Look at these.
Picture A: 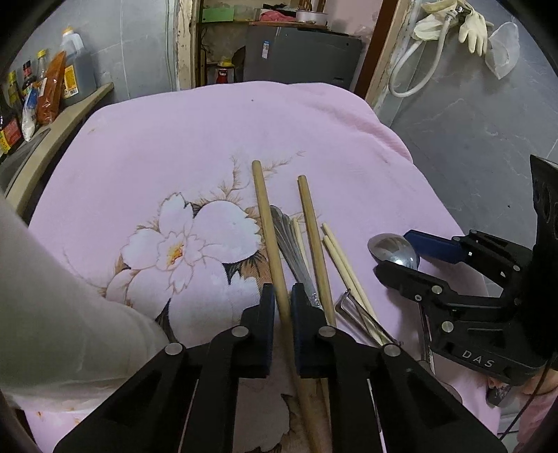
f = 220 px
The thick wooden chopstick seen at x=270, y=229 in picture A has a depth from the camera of fifteen centimetres.
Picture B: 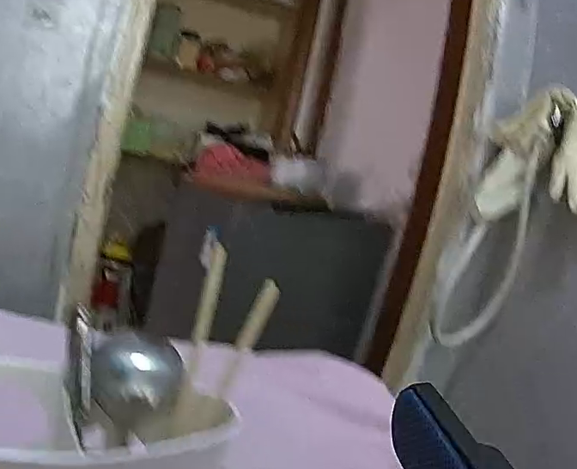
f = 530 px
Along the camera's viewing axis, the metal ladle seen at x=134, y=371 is twenty-two centimetres out.
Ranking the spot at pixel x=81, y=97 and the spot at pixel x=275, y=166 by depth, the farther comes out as the spot at pixel x=275, y=166.
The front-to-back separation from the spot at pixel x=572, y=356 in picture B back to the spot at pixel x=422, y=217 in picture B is twenty-nine centimetres.
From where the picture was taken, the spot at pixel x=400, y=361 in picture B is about one hundred fourteen centimetres away.
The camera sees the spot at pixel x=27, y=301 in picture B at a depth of seventy-nine centimetres.
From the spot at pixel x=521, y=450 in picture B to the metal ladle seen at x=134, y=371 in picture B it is ninety-five centimetres.
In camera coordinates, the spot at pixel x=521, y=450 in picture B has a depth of ninety-one centimetres.
